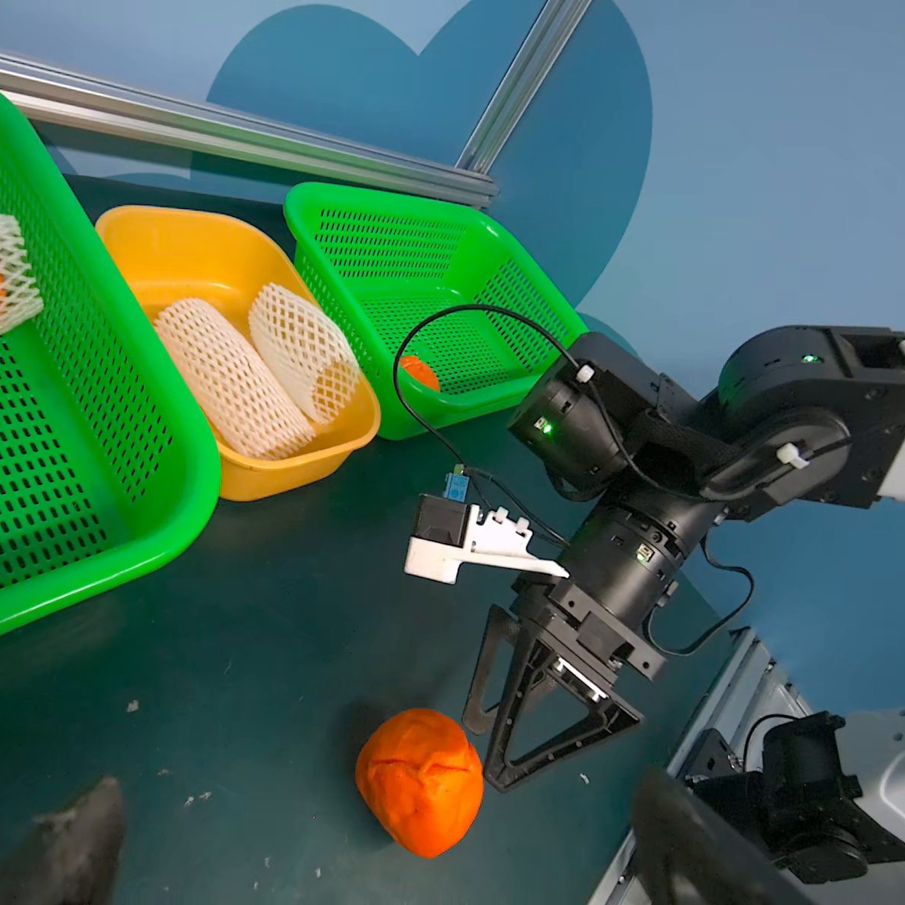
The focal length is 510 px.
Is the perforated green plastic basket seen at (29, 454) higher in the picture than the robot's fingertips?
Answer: yes
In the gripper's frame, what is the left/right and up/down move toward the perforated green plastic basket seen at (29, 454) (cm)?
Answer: left by 22.1; down by 4.1
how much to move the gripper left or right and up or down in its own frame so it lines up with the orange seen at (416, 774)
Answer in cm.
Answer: right by 2.0; down by 17.8
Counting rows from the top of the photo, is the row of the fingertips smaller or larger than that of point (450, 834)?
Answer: smaller
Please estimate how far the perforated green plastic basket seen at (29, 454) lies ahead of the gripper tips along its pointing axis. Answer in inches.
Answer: 9.0
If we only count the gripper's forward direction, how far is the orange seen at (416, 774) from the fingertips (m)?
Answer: 0.122
